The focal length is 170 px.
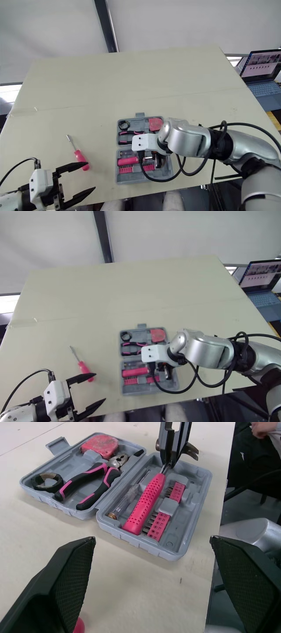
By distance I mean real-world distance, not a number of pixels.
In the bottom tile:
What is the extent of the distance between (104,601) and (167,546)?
0.309 feet

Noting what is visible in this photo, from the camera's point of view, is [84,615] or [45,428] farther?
[45,428]

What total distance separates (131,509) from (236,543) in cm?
17.7

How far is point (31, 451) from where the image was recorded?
0.33 meters

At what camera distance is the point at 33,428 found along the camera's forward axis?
38.8 cm

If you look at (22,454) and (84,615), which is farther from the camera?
(22,454)

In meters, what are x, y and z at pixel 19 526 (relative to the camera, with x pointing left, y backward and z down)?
(0.158, -0.222, -0.002)

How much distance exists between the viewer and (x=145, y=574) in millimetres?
198

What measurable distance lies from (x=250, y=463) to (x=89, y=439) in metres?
0.82

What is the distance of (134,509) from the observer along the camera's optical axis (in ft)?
0.77

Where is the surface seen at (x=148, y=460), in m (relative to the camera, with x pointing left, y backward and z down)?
(-0.013, -0.309, -0.121)

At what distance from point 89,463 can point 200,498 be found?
0.19 meters

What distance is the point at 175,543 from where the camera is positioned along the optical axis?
219 millimetres

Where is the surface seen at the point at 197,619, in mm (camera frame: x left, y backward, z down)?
(-58, -176, 93)

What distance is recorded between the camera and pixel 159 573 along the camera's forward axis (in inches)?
7.92

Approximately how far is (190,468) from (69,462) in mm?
214

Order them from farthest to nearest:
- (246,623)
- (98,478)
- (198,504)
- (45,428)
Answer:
(45,428) → (98,478) → (198,504) → (246,623)

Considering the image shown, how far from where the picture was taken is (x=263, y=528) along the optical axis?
13.18 inches

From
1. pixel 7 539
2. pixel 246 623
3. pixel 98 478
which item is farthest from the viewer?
pixel 98 478

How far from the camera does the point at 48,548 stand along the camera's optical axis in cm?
20.7

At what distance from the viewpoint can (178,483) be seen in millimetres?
281

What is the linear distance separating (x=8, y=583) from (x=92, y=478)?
17.8 cm

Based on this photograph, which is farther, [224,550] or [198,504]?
[198,504]
